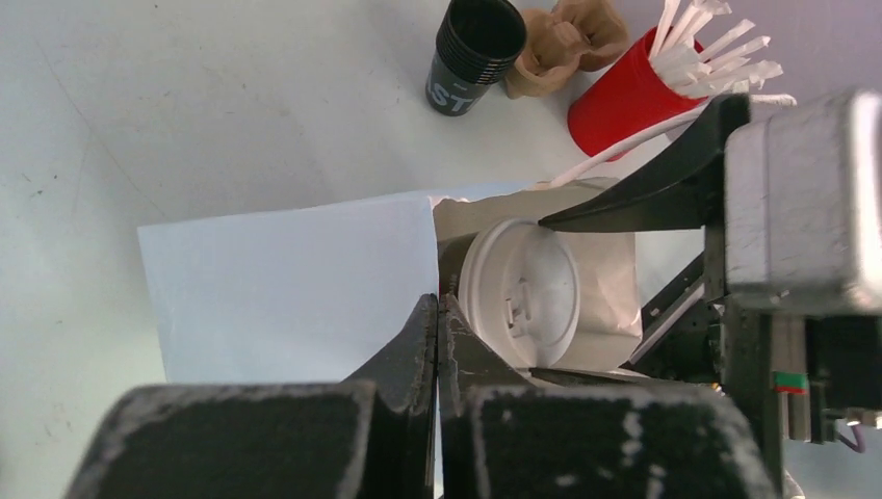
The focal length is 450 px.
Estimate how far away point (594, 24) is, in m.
0.626
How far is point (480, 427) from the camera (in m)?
0.032
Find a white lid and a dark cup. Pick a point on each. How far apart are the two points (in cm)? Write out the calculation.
White lid: at (519, 276), depth ≈ 23.5 cm
Dark cup: at (482, 31), depth ≈ 50.1 cm
Offset in the image plane ≈ 26.0 cm
Depth offset = 50.1 − 23.5 = 26.6 cm
Distance = √(offset in the image plane² + depth offset²) = √(26.0² + 26.6²) = 37.2 cm
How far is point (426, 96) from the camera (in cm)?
56.5
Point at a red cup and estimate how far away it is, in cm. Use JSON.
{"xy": [629, 101], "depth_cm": 53.7}
